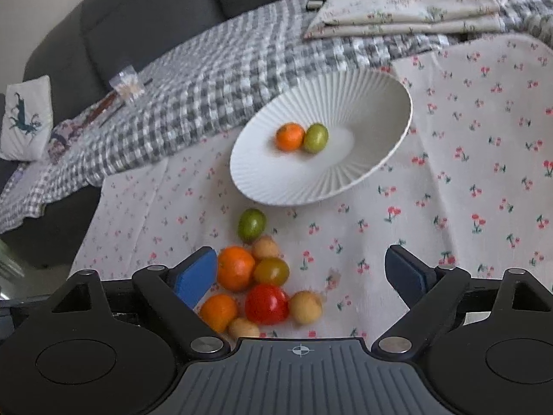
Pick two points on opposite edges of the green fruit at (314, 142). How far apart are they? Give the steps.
Physical size ≈ 3.6 cm
Endpoints: (311, 153), (321, 124)
Size in pixels = √((321 − 311)² + (153 − 124)²) = 31 px
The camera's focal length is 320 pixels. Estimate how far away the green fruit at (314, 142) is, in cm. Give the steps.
Distance from the camera = focal length × physical size ÷ size in pixels = 320 × 3.6 ÷ 31 = 37.2 cm
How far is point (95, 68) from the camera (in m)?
1.031
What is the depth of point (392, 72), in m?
0.392
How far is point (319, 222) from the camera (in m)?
0.309
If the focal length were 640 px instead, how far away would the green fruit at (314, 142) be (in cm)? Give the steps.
Distance from the camera = focal length × physical size ÷ size in pixels = 640 × 3.6 ÷ 31 = 74.3 cm
